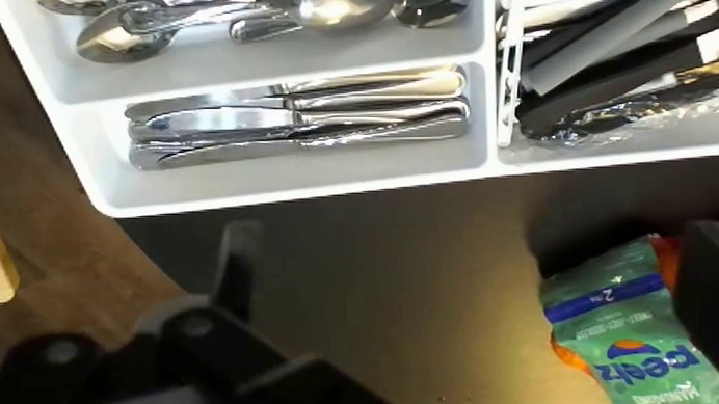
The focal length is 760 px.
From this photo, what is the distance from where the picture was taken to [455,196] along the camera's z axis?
59.3 centimetres

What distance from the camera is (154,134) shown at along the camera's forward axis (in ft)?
1.748

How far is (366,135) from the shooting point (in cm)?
53.2

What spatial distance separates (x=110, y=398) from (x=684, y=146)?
0.470 metres

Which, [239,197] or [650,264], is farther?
[650,264]

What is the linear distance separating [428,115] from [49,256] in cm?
146.1

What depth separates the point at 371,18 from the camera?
0.466 meters

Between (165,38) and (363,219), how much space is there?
21.6 centimetres

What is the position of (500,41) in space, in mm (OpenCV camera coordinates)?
(89, -102, 482)

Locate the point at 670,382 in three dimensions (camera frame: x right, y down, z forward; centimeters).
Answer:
(23.8, 13.9, 59.7)

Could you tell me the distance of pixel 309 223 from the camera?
610 millimetres

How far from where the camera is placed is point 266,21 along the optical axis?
1.553 feet

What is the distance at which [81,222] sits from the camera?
1.678 m

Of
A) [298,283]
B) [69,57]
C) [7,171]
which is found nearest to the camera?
[69,57]

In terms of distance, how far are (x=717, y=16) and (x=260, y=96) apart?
0.287 meters

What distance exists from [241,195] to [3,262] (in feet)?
0.798

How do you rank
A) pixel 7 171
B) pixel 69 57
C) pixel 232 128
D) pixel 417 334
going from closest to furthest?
pixel 69 57 < pixel 232 128 < pixel 417 334 < pixel 7 171

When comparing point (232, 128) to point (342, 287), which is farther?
point (342, 287)

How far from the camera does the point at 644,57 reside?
471 mm

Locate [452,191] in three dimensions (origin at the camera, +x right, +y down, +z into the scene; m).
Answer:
(0.071, -0.008, 0.590)

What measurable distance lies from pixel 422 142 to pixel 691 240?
0.382 metres

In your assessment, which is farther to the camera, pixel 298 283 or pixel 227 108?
pixel 298 283

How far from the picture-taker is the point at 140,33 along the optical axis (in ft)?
1.534
